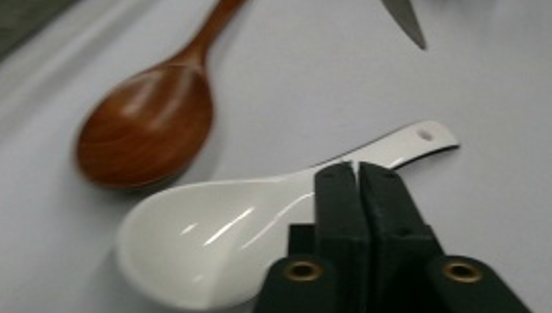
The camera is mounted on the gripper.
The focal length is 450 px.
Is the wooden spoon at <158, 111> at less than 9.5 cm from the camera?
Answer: No
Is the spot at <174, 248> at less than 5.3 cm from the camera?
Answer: No
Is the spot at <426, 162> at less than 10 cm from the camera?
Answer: No
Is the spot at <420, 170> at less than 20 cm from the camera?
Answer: Yes
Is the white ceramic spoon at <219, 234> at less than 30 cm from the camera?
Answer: Yes
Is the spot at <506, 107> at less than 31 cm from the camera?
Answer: Yes
